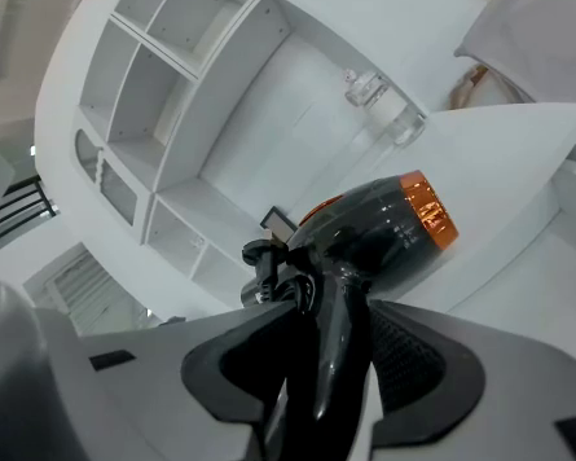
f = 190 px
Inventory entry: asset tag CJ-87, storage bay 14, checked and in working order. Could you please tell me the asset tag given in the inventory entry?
The asset tag is CJ-87.
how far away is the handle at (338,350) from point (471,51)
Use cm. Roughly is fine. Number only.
43
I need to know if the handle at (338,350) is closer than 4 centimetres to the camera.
No
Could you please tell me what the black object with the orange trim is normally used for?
Drying hair.
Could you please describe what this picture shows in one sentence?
A gripper is holding a black hair dryer with orange trim in front of a white surface and white shelving, with a clear bottle in the background.
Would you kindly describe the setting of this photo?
It is an indoor space with white shelving and a white surface.
